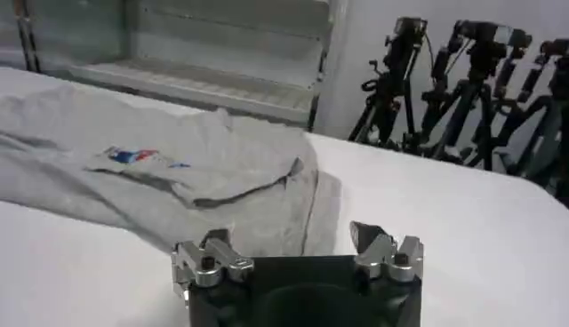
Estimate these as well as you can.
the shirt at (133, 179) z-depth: 34.3 cm
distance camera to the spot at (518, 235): 37.2 cm
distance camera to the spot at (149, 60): 135.7 cm
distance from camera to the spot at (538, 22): 122.8 cm
